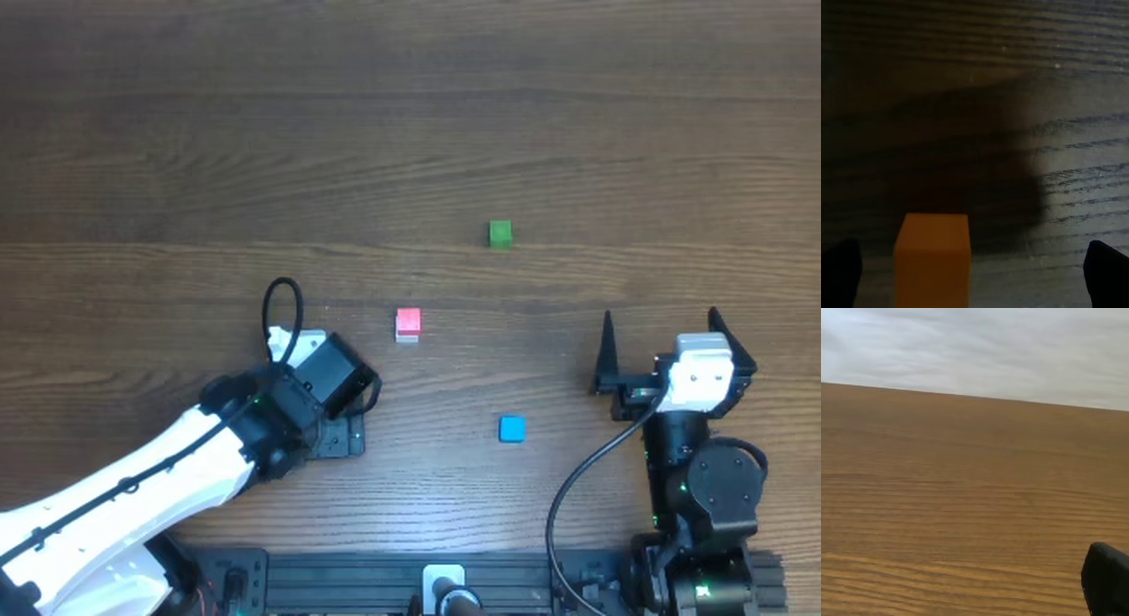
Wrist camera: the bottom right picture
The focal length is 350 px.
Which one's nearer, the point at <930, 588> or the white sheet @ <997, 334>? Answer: Closer: the point at <930, 588>
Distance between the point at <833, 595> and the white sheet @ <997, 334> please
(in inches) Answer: About 19.1 inches.
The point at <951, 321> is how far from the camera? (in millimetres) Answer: That's 569 millimetres.
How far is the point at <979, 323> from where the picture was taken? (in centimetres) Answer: Maybe 57.9 centimetres.
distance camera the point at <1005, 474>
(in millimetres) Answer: 460 millimetres, roughly.
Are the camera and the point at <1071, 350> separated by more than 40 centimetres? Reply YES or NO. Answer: YES
